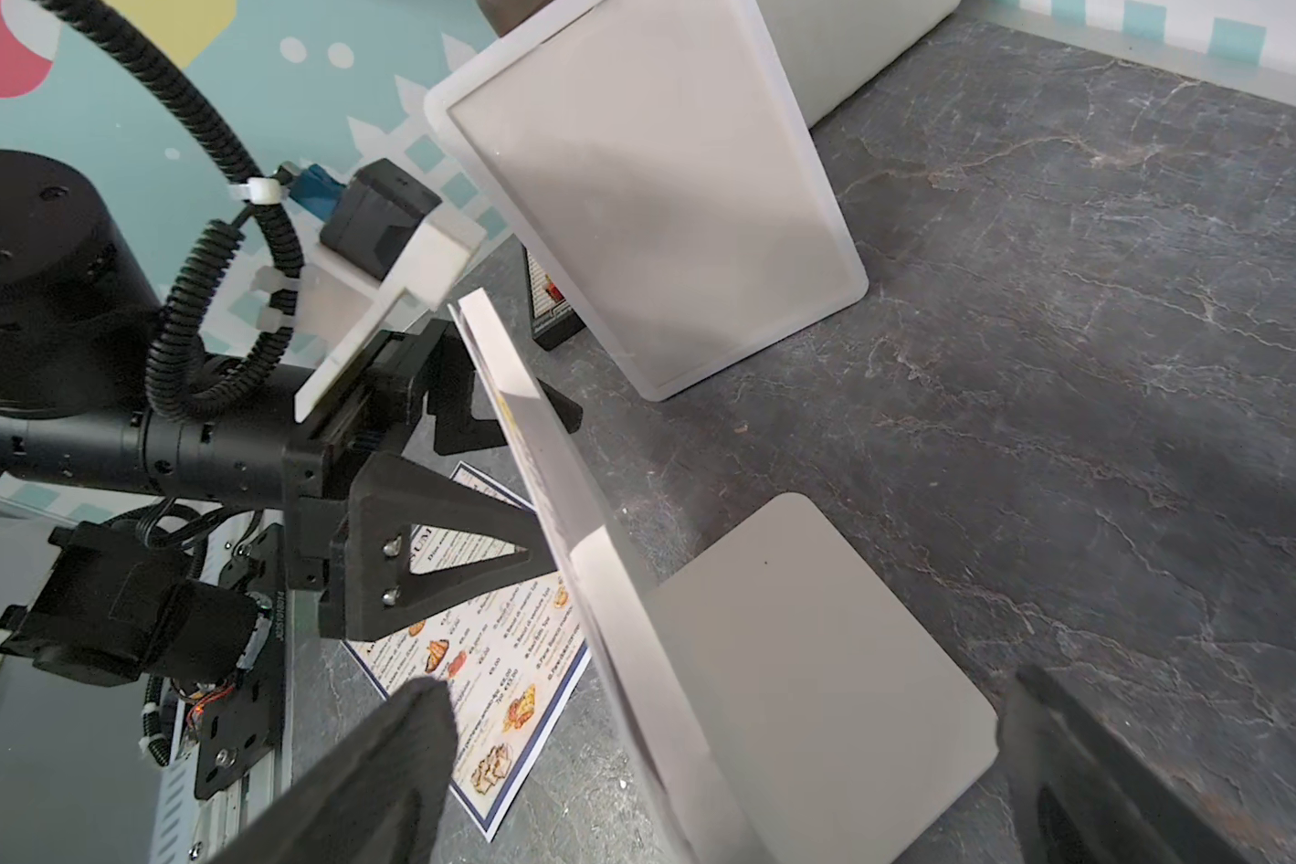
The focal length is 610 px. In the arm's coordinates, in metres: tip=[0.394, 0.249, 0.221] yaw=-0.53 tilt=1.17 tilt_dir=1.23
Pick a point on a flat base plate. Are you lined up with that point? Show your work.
Flat base plate: pixel (800, 679)
Spot straight below the gripper: (719, 726)
Offset right in the picture: about -0.051 m, after correcting for the viewing angle (in raw pixels, the point is right of the landing spot)
Offset up in the picture: about 0.058 m
Picture right, in the arm's axes = (cos(yaw), sin(yaw)) = (cos(-0.53), sin(-0.53)) = (0.863, -0.506)
Picture up, in the arm's axes = (-sin(yaw), cos(yaw)) = (0.506, 0.863)
Move = offset right * picture right + offset up * picture up = -0.051 * (0.863, -0.506) + 0.058 * (0.506, 0.863) = (-0.015, 0.076) m
New position = tip + move = (0.394, 0.249) + (-0.015, 0.076) = (0.379, 0.325) m
Distance to move = sqrt((-0.015)^2 + 0.076^2) = 0.077 m
Lined up (within 0.02 m)? 0.077 >= 0.02, so no
